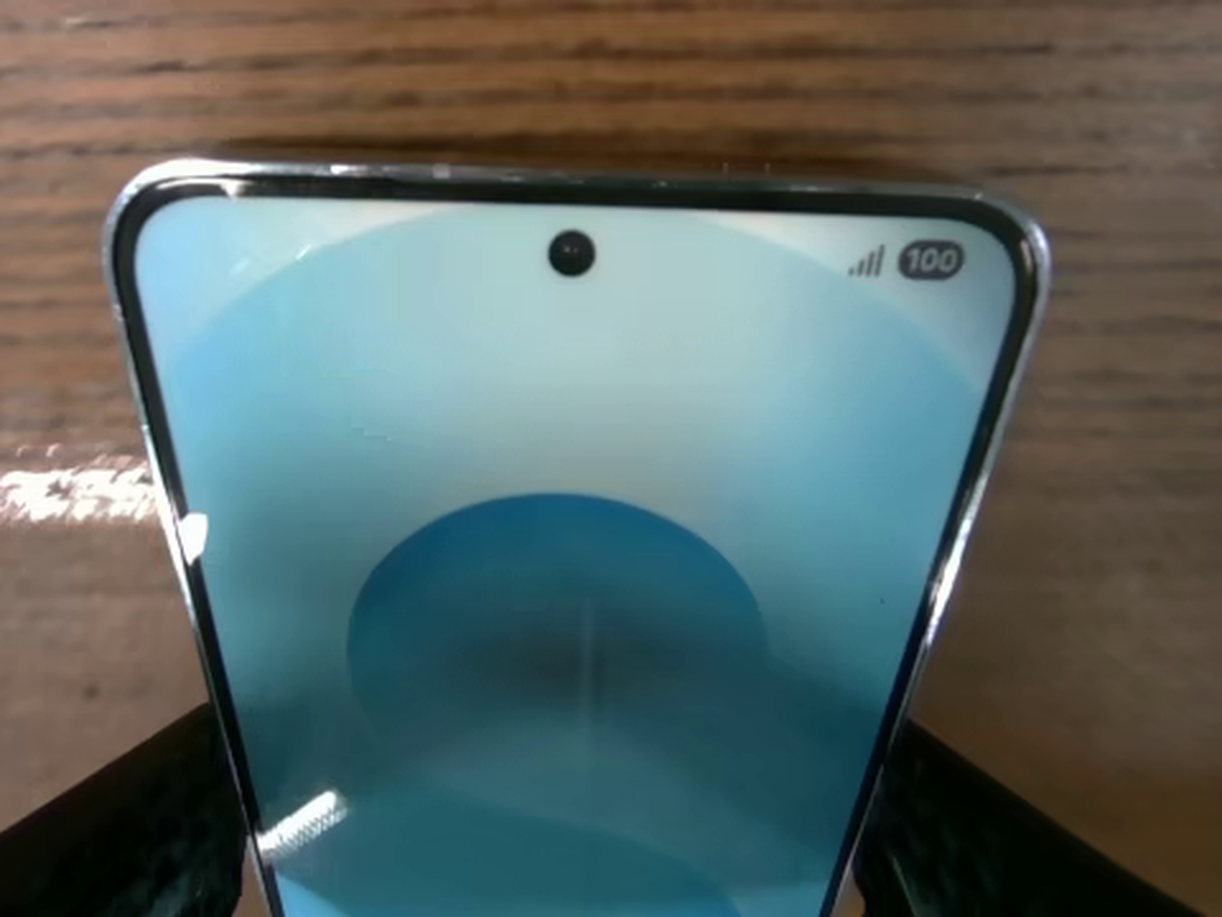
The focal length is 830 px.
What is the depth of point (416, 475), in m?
0.070
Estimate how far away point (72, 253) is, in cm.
7.2
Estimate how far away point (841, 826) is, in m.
0.088
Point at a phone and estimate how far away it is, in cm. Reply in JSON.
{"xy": [574, 416], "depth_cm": 6.8}
